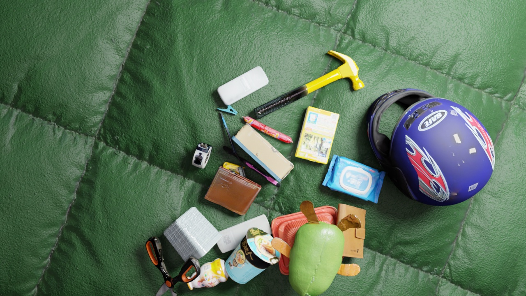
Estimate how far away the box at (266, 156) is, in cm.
98.3
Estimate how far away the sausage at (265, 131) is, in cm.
101.6
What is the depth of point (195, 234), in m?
0.926
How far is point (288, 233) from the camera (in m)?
0.956
